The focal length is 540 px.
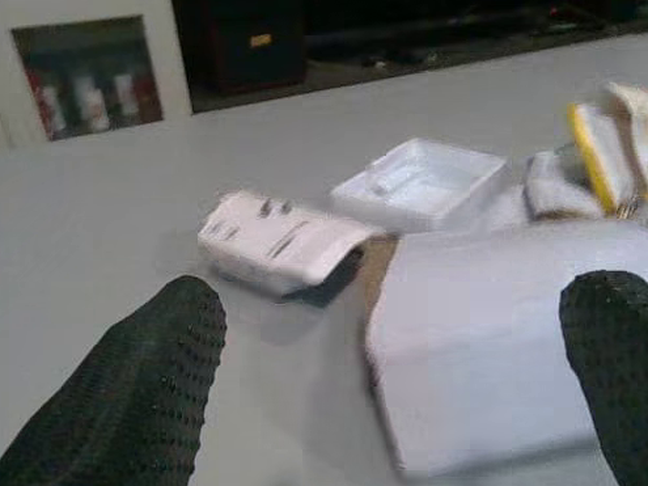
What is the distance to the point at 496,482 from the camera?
0.719 feet

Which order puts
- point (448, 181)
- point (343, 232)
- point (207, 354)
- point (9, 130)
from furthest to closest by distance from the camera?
point (9, 130)
point (448, 181)
point (343, 232)
point (207, 354)

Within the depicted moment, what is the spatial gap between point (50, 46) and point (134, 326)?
106.2cm

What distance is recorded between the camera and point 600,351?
0.283 ft

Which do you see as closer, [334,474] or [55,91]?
[334,474]

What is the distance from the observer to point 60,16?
0.942 m

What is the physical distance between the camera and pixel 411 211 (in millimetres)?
377

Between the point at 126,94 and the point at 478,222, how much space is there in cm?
85.8

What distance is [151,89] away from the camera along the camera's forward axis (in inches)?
41.65

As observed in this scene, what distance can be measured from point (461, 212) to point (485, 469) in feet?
0.730

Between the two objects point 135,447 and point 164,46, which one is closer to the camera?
point 135,447

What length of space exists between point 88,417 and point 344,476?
18.7 centimetres

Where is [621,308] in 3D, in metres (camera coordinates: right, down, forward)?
(0.047, 0.010, 0.081)

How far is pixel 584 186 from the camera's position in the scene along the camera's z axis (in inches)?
16.57

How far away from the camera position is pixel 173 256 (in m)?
0.401

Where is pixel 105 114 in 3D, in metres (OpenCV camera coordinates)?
(-0.420, -0.246, 1.056)

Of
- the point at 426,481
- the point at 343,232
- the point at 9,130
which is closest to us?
the point at 426,481

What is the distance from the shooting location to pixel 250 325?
32.0 cm

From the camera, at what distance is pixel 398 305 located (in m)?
0.237

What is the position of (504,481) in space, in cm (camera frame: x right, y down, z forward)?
(7.6, 10.1, 21.9)

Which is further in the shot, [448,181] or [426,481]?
[448,181]

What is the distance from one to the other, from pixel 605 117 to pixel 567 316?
1.291 feet

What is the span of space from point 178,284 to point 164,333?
1.8 cm
